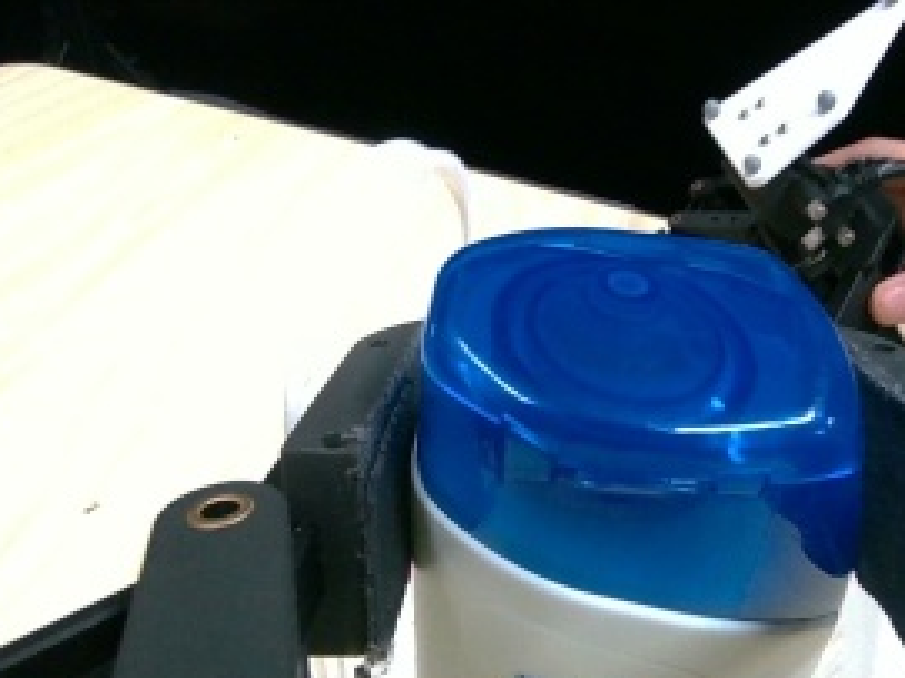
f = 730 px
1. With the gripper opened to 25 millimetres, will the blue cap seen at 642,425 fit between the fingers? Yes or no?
no
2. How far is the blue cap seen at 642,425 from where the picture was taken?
roughly 2.8 inches
